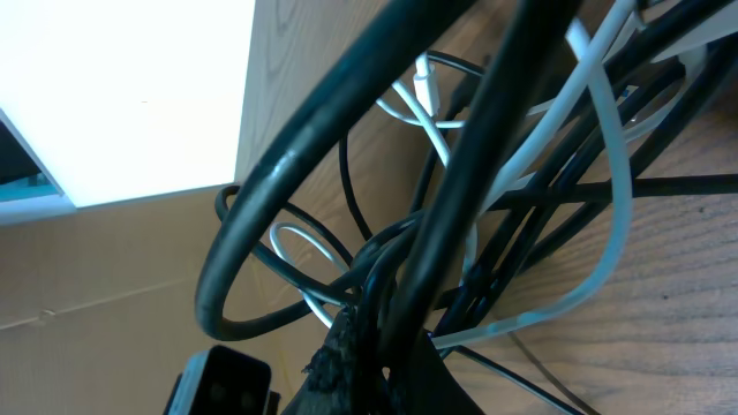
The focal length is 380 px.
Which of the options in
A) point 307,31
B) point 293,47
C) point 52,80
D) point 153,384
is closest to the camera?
point 307,31

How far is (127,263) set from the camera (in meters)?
0.829

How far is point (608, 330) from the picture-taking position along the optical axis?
0.159 meters

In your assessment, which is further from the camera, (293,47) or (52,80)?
(52,80)

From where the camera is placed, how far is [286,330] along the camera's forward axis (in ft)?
2.404

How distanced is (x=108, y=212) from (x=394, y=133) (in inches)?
33.29

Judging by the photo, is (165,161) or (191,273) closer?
(165,161)

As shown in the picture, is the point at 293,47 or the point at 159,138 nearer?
the point at 293,47

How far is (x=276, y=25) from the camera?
1.533 feet

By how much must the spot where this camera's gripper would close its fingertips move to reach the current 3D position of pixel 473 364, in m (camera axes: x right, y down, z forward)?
(0.071, 0.069, 0.149)

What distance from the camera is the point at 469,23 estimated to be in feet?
0.645

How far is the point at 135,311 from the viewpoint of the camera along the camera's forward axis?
2.618 feet

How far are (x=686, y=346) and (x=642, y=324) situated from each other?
14mm

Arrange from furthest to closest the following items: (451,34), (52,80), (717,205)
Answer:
(52,80), (451,34), (717,205)

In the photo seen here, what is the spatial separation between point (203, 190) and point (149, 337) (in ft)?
1.192

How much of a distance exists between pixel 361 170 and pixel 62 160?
0.669 meters

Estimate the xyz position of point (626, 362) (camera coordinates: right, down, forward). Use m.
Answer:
(0.109, 0.066, 0.155)

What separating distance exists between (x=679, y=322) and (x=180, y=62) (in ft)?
2.140

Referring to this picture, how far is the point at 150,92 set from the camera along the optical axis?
61.1cm

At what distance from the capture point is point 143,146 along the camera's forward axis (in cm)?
72.8

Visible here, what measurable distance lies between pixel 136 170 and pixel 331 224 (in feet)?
1.932

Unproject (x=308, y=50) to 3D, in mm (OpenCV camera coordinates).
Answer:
(-60, -163, 391)

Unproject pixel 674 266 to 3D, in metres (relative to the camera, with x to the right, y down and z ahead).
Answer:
(0.112, 0.022, 0.134)

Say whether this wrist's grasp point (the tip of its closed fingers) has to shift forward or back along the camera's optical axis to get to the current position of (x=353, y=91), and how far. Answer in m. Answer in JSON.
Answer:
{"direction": "back", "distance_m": 0.043}

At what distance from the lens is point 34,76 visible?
0.519 metres

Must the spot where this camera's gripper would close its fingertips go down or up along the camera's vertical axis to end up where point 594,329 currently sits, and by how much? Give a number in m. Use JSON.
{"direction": "down", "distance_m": 0.020}

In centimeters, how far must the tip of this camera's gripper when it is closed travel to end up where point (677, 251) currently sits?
11.9
